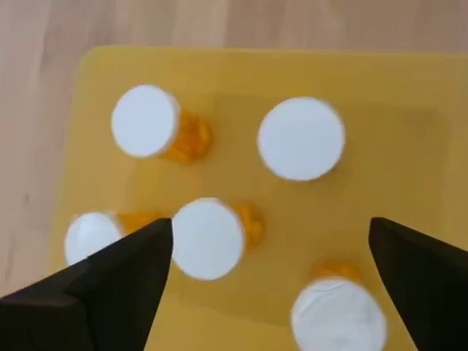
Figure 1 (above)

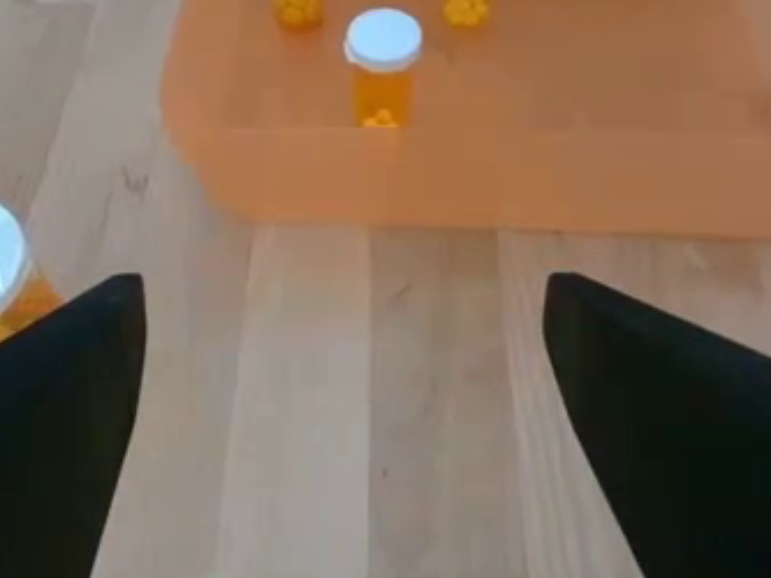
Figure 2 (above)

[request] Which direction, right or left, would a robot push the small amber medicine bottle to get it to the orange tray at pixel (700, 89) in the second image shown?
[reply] Right.
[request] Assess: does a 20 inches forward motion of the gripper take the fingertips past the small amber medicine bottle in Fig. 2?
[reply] Yep.
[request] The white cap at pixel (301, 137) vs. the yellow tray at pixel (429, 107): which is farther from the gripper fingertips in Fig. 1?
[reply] The yellow tray.
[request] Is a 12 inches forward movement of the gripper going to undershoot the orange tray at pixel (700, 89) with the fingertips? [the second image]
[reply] Nope.
